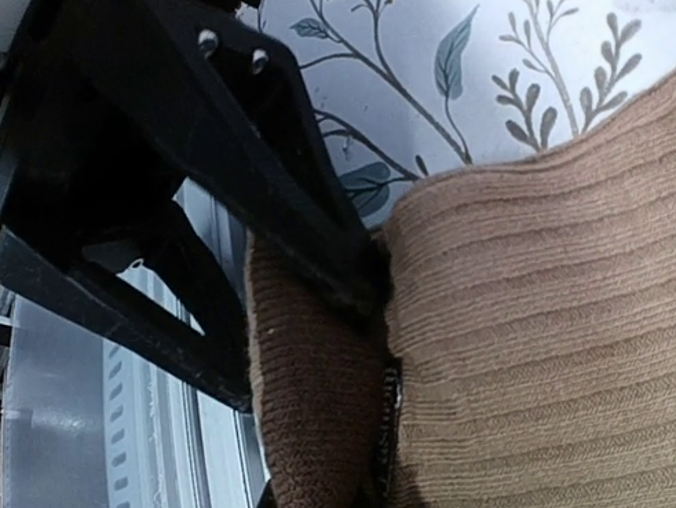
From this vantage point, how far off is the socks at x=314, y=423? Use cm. about 7.9 cm
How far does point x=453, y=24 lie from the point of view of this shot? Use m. about 0.113 m
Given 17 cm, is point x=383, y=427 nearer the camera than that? yes
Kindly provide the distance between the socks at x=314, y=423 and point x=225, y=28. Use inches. about 3.4 in
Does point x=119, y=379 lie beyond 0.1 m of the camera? yes
